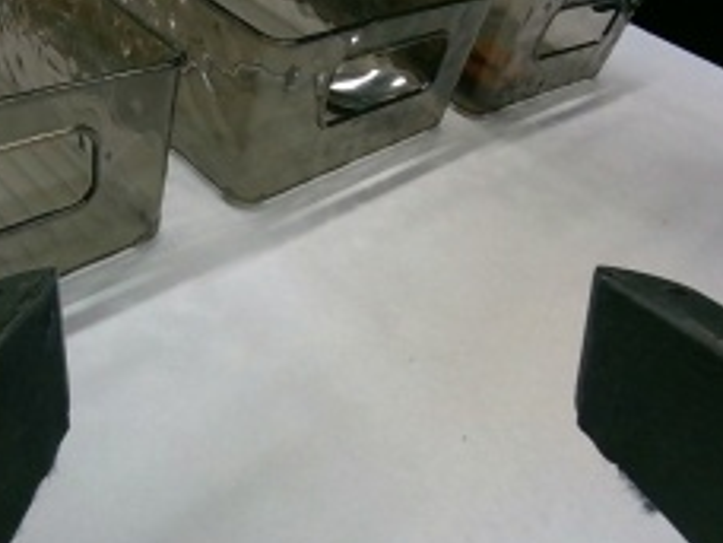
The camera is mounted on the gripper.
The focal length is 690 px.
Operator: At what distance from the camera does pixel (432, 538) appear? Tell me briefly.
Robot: Somewhere near 20.4 centimeters.
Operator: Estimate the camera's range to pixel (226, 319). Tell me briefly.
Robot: I'd say 24.1 centimeters.
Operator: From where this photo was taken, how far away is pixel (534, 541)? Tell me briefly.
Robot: Looks like 21.4 centimeters.
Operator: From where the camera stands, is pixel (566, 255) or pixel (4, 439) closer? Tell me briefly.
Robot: Pixel (4, 439) is nearer.
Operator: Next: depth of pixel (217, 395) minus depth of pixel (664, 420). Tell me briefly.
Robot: Pixel (217, 395) sits 13.0 centimeters further back.
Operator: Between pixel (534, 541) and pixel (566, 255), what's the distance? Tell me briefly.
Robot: Close to 15.0 centimeters.
